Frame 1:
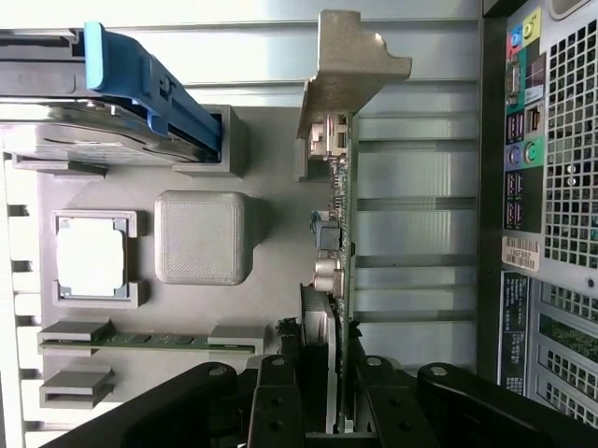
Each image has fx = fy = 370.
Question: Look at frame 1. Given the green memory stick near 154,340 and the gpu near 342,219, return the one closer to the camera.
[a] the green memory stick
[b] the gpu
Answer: b

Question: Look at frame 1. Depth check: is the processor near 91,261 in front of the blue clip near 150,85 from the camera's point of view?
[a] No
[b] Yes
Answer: a

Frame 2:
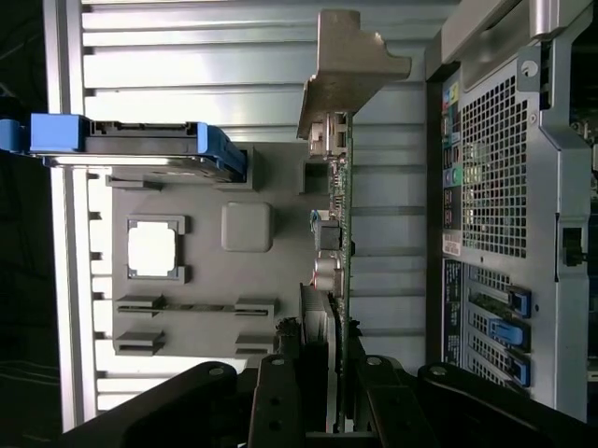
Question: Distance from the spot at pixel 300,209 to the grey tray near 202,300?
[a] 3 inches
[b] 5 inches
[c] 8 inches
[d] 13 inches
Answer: b

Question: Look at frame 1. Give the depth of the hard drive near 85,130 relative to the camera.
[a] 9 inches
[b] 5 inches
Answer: b

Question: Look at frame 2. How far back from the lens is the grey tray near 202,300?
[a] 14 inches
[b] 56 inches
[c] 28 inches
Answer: a

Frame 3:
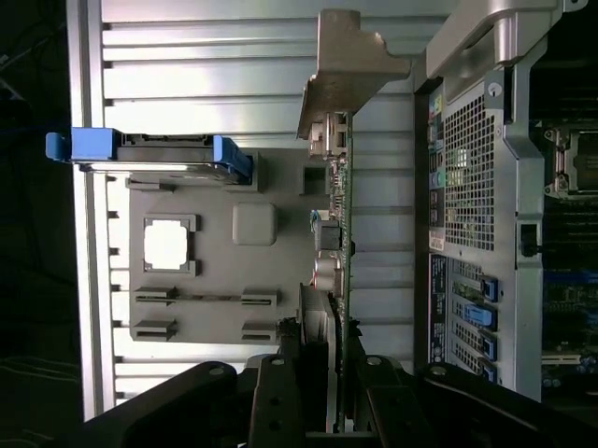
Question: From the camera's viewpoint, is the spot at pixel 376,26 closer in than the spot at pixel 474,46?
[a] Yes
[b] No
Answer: b

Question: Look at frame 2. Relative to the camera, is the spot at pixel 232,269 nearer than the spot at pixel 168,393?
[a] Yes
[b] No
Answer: b

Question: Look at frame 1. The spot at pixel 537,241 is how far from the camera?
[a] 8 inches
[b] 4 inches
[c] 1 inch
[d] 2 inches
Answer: a

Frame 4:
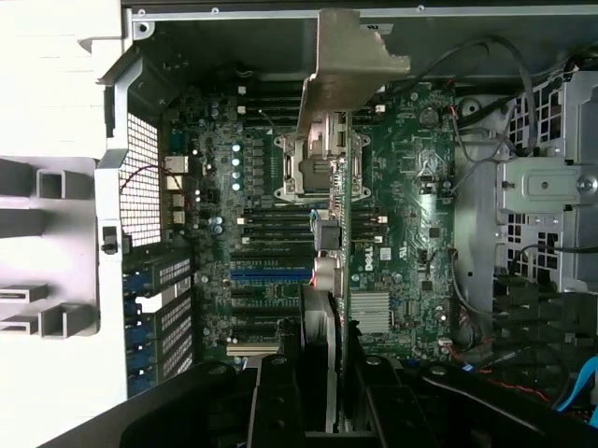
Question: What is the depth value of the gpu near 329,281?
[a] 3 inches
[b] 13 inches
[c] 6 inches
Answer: c

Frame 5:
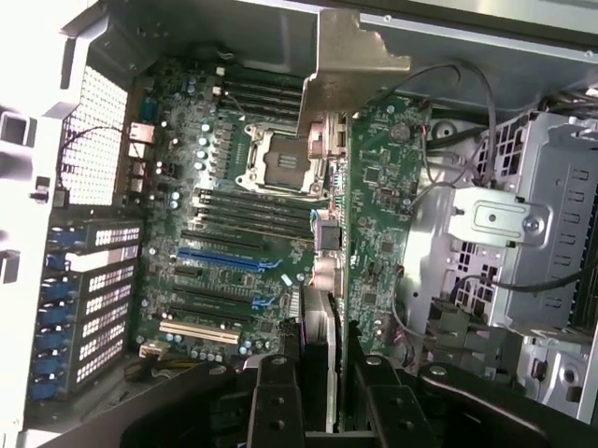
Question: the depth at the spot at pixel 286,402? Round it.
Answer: 3 inches

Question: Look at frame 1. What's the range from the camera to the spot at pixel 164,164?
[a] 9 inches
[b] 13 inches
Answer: a

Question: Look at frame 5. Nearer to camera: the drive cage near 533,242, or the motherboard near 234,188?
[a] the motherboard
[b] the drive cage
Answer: b

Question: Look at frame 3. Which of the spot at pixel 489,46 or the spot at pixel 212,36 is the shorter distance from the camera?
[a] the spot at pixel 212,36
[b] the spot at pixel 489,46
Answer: b

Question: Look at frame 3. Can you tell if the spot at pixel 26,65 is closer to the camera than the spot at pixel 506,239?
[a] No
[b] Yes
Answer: a

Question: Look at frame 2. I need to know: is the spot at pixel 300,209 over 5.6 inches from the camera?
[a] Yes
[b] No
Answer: a

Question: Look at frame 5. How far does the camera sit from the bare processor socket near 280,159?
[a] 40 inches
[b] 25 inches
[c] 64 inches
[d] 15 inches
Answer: d

